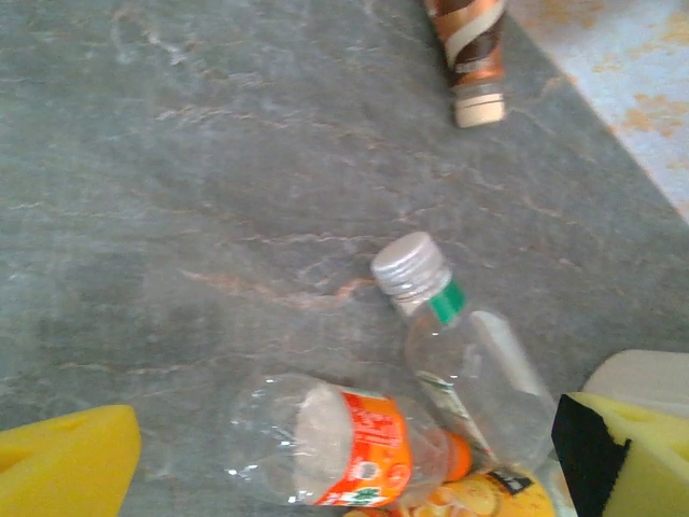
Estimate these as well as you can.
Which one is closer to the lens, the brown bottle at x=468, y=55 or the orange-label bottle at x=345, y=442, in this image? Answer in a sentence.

The orange-label bottle is the nearer one.

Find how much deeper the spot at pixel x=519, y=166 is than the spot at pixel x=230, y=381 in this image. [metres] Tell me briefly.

0.119 m farther.

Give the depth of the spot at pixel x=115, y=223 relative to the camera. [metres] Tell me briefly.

Maybe 0.208 m.

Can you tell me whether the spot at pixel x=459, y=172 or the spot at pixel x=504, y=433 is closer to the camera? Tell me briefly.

Looks like the spot at pixel x=504, y=433.

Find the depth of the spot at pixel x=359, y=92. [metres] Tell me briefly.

0.278 m, roughly.

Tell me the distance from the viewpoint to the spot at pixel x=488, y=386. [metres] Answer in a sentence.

The spot at pixel x=488, y=386 sits about 0.254 m away.

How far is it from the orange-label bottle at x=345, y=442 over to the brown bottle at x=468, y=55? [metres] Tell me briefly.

Just about 0.255 m.

